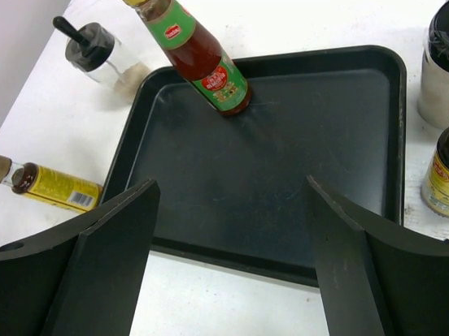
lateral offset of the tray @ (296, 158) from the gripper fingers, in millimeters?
65 mm right to line up with the tray @ (296, 158).

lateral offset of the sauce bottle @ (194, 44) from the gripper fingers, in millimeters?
36 mm left to line up with the sauce bottle @ (194, 44).

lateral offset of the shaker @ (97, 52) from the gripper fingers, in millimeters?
172 mm left to line up with the shaker @ (97, 52).

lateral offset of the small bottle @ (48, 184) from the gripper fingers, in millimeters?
210 mm left to line up with the small bottle @ (48, 184).

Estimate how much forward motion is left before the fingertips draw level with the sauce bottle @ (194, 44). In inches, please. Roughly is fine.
It's 7 in.

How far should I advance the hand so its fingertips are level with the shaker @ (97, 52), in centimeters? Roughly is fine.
26 cm forward.

